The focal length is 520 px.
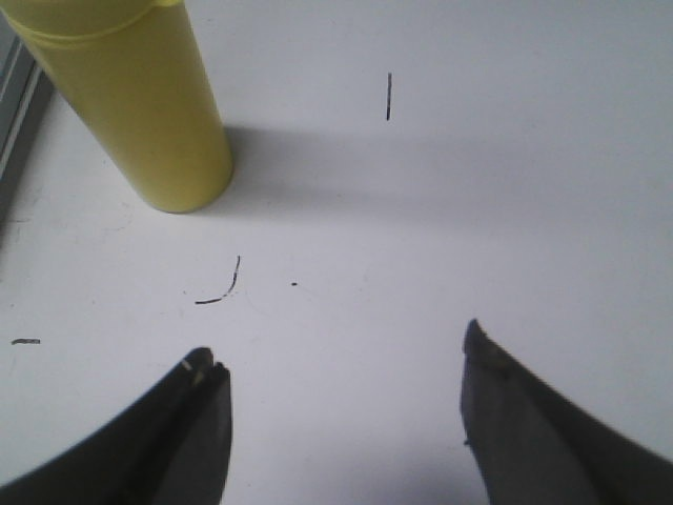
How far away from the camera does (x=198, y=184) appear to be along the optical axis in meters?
0.293

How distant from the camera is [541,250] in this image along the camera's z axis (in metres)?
0.311

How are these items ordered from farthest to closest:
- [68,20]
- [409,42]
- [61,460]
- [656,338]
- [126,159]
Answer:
[409,42] → [656,338] → [126,159] → [68,20] → [61,460]

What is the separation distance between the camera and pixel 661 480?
0.064 metres

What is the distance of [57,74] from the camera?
0.203 meters

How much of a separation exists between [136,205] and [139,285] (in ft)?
0.169

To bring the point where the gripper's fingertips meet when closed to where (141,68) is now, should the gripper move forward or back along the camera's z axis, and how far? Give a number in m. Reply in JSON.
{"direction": "forward", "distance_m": 0.088}

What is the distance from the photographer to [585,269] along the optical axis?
1.005 feet

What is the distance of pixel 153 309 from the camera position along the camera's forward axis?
293 mm

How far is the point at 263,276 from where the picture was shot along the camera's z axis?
30.2 cm

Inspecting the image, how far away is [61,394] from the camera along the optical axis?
0.275 metres

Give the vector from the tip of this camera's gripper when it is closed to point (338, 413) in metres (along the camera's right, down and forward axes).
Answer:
(0.000, 0.060, 0.157)

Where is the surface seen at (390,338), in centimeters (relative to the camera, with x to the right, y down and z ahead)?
(3.2, 5.5, 29.0)

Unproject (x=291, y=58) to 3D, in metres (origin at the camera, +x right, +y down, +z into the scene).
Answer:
(-0.029, -0.126, 0.361)

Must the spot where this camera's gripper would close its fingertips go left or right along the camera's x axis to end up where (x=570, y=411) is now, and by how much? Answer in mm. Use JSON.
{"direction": "right", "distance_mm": 34}

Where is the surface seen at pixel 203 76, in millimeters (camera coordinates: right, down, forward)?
(-62, -78, 248)

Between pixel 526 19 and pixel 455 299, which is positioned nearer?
pixel 455 299

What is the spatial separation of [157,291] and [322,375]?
0.345 ft

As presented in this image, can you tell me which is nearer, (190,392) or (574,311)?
(190,392)

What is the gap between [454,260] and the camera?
30.8 cm

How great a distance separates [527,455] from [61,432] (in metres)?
0.260

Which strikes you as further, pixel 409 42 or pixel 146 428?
pixel 409 42

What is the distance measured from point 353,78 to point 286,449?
239 mm

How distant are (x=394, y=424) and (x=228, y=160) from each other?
179 mm

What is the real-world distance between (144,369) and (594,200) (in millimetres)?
284

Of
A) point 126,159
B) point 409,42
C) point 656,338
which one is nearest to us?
point 126,159

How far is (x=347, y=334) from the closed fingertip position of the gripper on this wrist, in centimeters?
17.5
